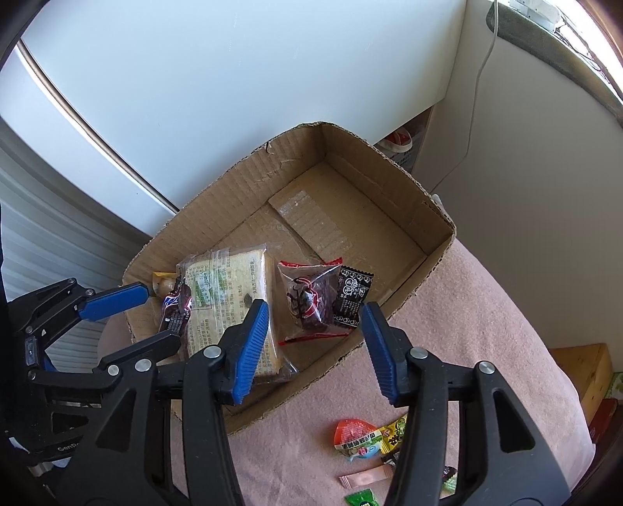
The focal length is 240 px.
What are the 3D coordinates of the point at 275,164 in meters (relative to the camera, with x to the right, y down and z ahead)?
(-0.035, -0.084, 0.228)

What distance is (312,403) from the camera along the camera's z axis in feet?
0.60

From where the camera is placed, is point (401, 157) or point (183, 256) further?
point (401, 157)

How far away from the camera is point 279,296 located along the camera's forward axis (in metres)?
0.20

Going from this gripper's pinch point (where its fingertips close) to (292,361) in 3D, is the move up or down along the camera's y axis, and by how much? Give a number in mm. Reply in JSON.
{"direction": "down", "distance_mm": 61}

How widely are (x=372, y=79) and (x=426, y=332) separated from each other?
1.089 feet

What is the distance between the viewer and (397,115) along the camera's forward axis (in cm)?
39.4

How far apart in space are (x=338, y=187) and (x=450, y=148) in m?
0.48

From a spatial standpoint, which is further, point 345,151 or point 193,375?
point 345,151

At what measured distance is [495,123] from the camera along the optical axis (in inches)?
13.74

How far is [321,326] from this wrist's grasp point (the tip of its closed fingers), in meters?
0.05

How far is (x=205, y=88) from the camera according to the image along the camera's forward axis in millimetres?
160

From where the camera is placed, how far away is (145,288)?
5.78 inches

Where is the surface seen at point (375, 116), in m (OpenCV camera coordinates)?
(0.108, -0.225, 0.355)

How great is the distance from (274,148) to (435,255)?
0.17 meters

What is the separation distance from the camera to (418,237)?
20.5 centimetres

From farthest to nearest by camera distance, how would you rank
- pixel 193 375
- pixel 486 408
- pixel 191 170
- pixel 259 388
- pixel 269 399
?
pixel 191 170, pixel 259 388, pixel 269 399, pixel 193 375, pixel 486 408

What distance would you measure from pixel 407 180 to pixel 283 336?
0.16m

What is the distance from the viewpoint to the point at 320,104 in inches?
10.38

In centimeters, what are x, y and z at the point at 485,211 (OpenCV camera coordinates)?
(48.3, -10.3, 53.4)

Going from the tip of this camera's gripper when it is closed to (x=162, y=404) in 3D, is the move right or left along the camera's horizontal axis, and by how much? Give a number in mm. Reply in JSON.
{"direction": "left", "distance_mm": 51}

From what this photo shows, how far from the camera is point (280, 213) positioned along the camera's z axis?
0.24 metres

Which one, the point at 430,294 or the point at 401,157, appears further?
the point at 401,157

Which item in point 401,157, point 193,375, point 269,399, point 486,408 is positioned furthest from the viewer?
point 401,157

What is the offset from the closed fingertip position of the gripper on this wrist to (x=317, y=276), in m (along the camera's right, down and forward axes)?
(0.003, -0.015, 0.060)

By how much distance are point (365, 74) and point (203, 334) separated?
0.36 m

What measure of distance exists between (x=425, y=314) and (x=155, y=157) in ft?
0.94
